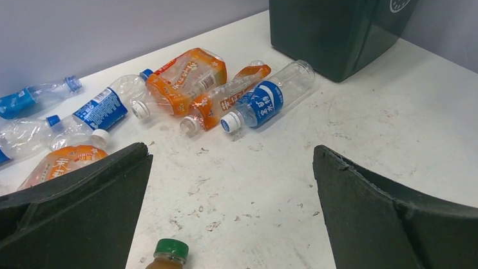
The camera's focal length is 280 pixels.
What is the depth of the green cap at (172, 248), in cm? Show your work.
True size ≈ 3.8 cm
Edges: (157, 244), (187, 252)
Apparent size = √((187 - 157)² + (252 - 244)²) = 31 px
Depth = focal length · true size / apparent size = 280 · 3.8 / 31 = 34.3 cm
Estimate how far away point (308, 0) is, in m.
0.520
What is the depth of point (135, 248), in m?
0.375
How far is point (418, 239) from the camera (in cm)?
6.1
